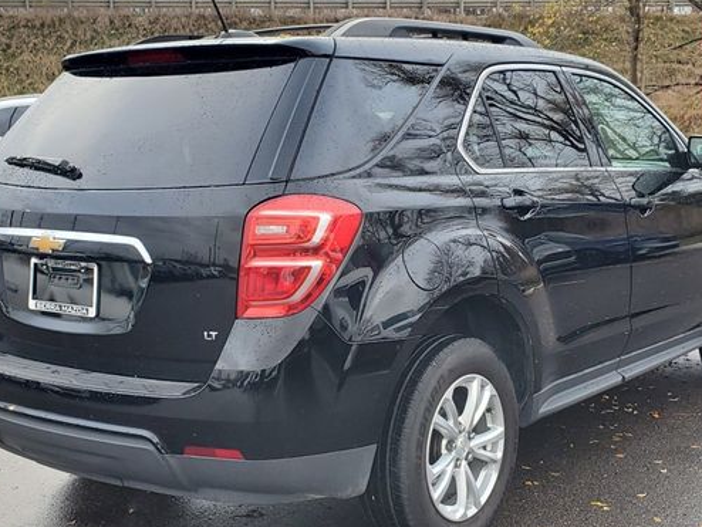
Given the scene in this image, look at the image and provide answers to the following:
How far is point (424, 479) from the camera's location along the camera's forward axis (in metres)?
3.09

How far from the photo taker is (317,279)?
9.09 ft

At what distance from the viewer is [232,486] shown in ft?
9.19

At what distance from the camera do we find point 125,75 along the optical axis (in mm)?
3383

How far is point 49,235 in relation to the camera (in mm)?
3030

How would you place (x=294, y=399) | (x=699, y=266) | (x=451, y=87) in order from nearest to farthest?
(x=294, y=399) < (x=451, y=87) < (x=699, y=266)

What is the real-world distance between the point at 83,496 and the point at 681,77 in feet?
83.2

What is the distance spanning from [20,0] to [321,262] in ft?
142

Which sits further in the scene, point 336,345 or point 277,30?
point 277,30

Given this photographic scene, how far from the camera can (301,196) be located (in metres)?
2.81

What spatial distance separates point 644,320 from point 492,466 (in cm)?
135

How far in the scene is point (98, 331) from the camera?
2.93 meters

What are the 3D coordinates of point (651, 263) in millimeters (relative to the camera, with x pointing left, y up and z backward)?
(-1398, 0, -4320)

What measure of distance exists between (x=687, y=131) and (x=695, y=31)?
2150 centimetres

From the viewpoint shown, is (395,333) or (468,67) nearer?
(395,333)

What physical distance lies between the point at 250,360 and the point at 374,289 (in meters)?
0.45

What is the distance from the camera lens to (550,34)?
2529cm

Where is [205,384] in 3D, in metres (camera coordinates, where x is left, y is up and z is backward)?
(0.44, -0.36, -2.77)

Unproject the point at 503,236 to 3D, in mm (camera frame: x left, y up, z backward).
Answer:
(-565, 100, -3437)

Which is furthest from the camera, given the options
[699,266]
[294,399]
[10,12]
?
[10,12]

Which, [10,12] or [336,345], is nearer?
[336,345]

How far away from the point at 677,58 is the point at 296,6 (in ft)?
65.9

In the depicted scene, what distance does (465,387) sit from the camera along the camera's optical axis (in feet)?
10.8
